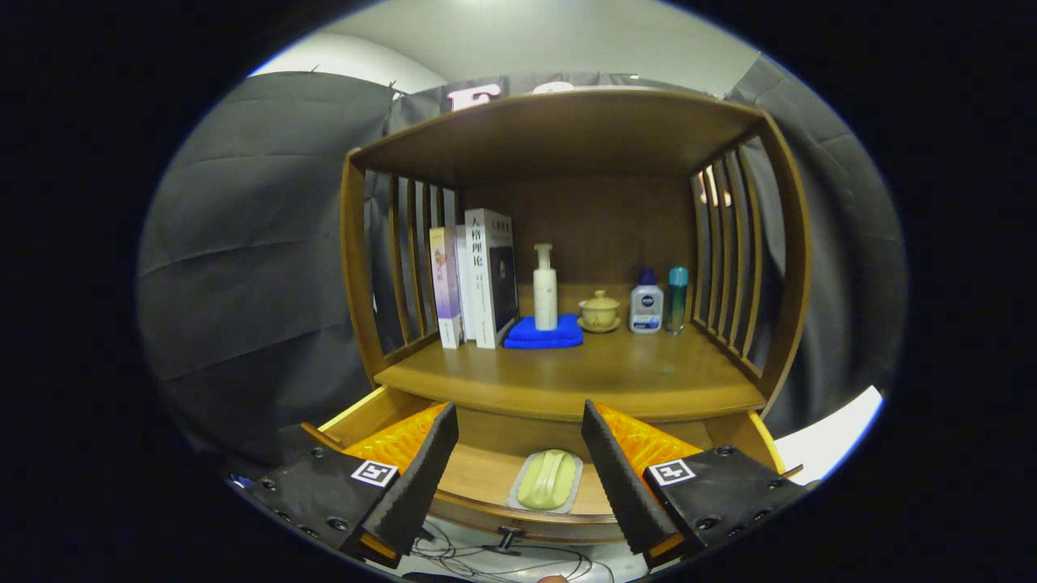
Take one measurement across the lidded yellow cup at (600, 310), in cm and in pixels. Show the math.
Real size ≈ 8.2 cm
Edges: (579, 312), (621, 310)
Size in pixels = sqrt((621 - 579)^2 + (312 - 310)^2) = 42 px
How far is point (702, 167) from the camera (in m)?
0.36
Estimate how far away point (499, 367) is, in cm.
37.6
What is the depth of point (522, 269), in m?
0.60
